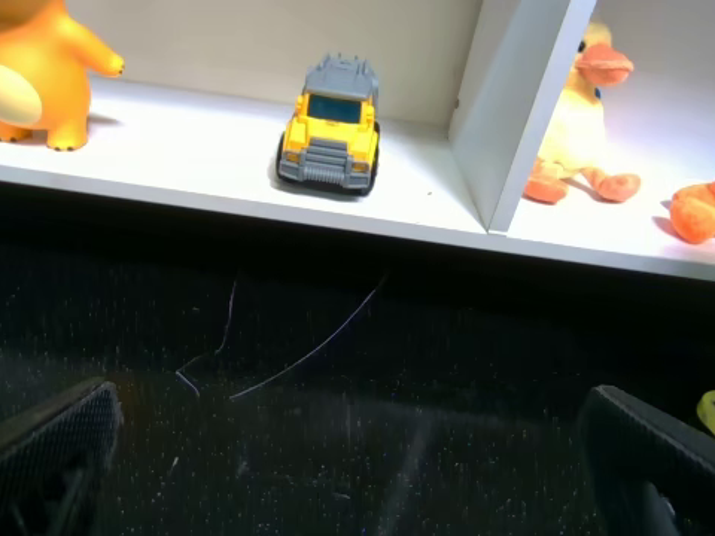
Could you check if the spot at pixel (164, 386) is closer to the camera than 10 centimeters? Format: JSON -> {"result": false}
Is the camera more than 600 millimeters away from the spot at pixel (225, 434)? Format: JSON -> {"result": false}
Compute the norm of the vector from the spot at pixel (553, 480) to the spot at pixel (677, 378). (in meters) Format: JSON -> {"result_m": 0.165}
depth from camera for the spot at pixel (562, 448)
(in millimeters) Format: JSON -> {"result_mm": 300}
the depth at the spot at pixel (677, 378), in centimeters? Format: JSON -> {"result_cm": 37.7}
